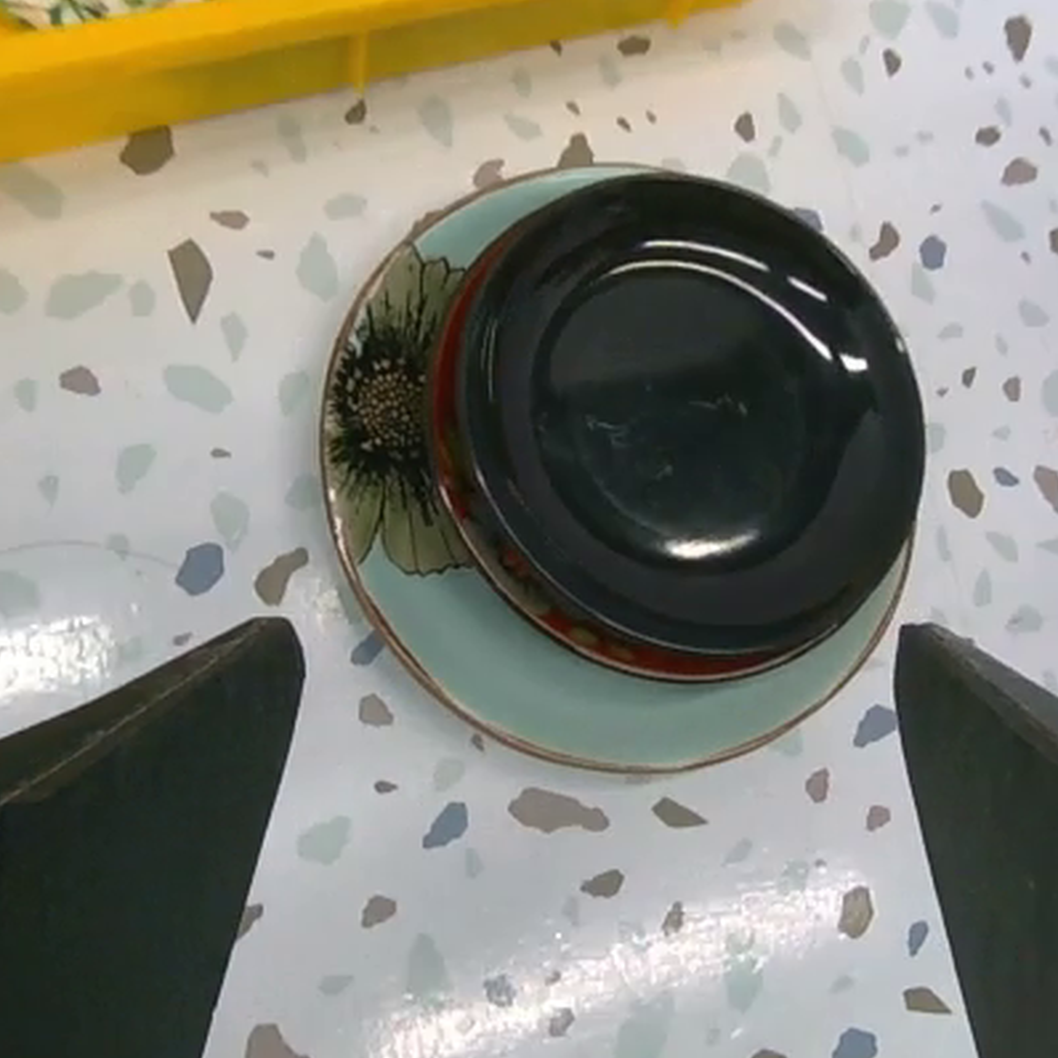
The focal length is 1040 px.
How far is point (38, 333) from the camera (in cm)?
30.0
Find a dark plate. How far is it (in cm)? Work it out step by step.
Pixel: (692, 418)
Edge pixels: (459, 369), (920, 462)
Size in pixels = sqrt((920 - 459)^2 + (462 - 369)^2) = 470 px
Real size: about 14.7 cm
Depth = focal length * real size / size in pixels = 1040 * 14.7 / 470 = 32.5 cm
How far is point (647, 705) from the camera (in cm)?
31.1
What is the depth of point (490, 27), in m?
0.349
